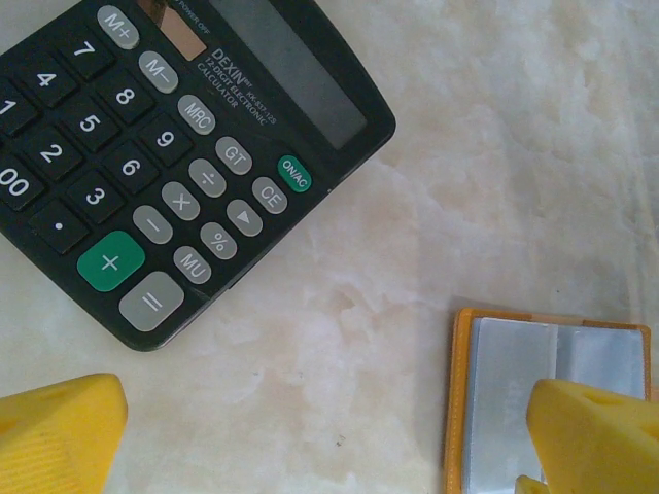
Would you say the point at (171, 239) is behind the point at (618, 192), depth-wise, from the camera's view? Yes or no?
No
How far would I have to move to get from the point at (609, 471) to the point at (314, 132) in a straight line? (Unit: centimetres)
14.6cm
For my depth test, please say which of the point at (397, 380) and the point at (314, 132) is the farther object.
The point at (397, 380)
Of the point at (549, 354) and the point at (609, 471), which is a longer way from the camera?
The point at (549, 354)
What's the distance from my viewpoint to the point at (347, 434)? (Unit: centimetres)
19.5cm
